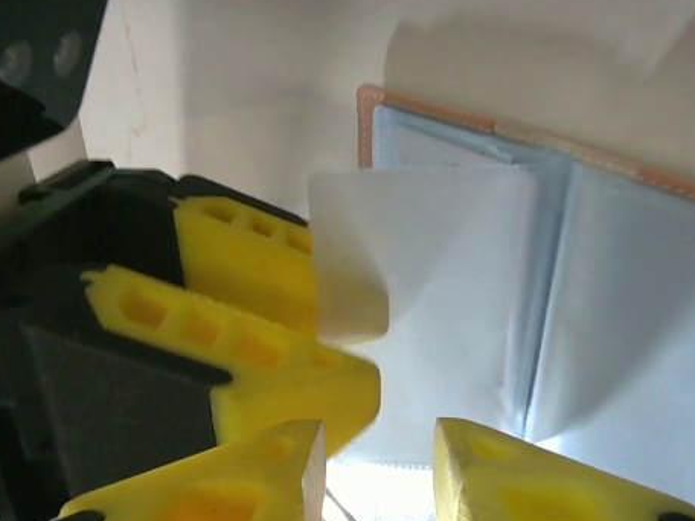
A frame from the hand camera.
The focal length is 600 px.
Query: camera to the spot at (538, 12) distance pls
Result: 0.143 meters
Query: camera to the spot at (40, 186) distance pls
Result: 0.170 meters
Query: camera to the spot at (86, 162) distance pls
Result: 0.193 meters
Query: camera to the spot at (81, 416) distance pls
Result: 0.115 meters
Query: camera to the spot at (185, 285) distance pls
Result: 0.171 meters
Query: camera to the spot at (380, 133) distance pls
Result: 0.201 meters
